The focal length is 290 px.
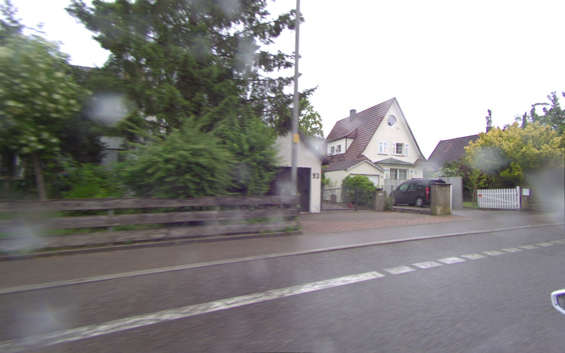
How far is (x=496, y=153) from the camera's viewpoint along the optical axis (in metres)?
15.8

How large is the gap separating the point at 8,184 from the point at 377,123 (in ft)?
95.6

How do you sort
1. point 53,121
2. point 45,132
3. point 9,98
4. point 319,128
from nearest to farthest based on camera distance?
point 9,98
point 45,132
point 53,121
point 319,128

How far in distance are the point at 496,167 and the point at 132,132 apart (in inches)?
685

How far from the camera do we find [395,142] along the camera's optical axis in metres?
34.4

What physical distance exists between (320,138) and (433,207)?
111ft

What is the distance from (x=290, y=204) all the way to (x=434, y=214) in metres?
6.37

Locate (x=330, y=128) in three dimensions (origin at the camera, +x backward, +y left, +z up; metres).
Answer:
(-42.69, -6.69, 7.07)

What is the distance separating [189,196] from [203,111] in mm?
3126

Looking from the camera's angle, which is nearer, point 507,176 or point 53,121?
point 53,121

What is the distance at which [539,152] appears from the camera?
13.8 meters

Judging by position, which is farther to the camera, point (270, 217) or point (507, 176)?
point (507, 176)

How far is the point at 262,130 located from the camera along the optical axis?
858cm

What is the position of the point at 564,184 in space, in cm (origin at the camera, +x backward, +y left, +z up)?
(-1659, -1604, -34)

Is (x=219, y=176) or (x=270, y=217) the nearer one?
(x=219, y=176)

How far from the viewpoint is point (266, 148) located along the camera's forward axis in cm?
819

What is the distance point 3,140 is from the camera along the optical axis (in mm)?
6228

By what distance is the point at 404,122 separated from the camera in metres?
31.6

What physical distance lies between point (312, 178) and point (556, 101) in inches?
670

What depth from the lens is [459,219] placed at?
32.1 ft

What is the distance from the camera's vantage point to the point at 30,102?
6.29 metres

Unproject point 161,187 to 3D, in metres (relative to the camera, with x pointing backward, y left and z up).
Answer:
(-6.45, 2.74, -0.19)

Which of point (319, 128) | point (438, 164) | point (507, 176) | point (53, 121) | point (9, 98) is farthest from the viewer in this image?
point (319, 128)
